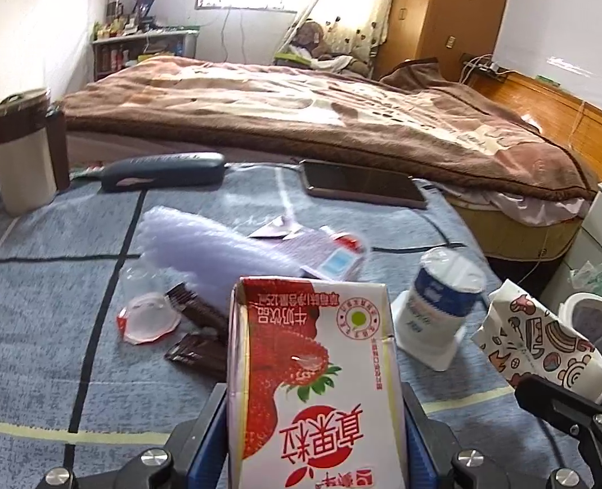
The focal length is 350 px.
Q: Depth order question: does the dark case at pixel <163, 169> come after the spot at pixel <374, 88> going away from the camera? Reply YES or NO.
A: NO
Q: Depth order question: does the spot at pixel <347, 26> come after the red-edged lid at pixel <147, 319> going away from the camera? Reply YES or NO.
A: YES
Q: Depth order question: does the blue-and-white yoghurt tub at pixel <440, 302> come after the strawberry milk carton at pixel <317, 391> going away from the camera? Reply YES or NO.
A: YES
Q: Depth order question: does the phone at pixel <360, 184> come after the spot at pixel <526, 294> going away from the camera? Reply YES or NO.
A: YES
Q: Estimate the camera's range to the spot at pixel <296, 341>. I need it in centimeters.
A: 10.2 centimeters
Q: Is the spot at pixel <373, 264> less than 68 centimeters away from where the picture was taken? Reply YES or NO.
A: YES
